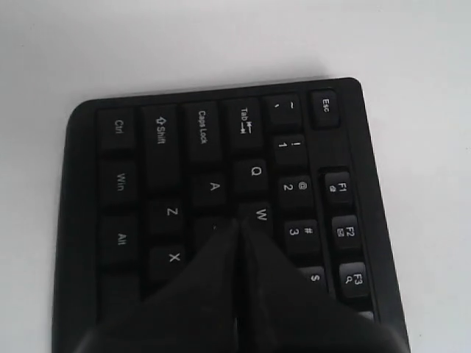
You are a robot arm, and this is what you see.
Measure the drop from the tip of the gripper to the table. 5.1 cm
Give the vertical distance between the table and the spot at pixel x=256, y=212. 1.9 cm
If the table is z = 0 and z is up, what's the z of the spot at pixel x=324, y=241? 1.9 cm
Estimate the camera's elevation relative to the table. 17.6 cm
